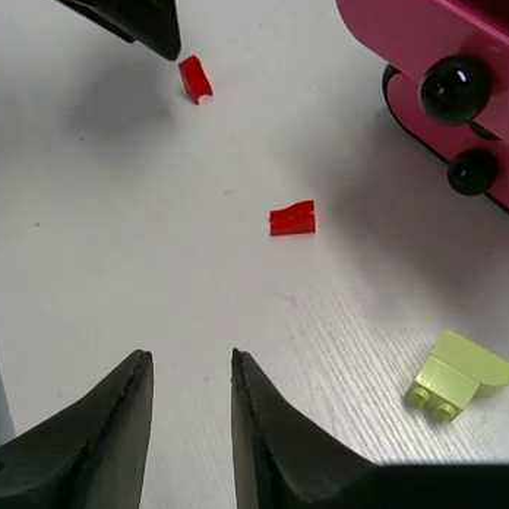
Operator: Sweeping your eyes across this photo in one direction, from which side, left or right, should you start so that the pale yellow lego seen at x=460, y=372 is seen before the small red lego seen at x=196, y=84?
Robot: Right.
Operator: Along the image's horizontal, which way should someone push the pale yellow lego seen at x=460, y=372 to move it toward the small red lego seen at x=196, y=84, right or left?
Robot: Left.
